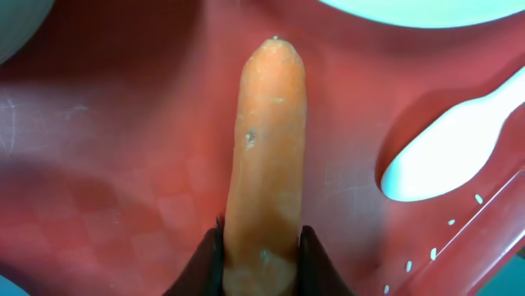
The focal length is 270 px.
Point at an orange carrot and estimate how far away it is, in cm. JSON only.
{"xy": [267, 148], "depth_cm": 7.7}
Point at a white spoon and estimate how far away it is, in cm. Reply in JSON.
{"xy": [444, 152], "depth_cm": 10.5}
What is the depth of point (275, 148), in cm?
7.7
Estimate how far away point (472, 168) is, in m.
0.111
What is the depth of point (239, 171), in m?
0.080
